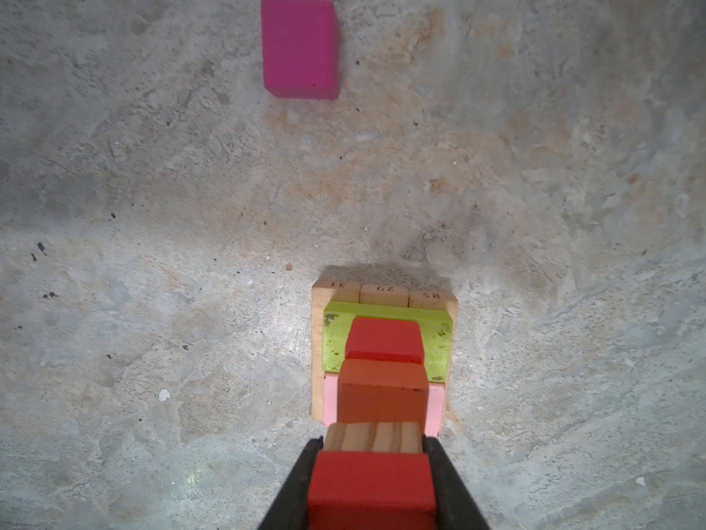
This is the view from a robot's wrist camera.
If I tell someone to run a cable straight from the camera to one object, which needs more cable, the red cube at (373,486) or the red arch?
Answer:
the red arch
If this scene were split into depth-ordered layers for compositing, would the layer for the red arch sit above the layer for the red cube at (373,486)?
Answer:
no
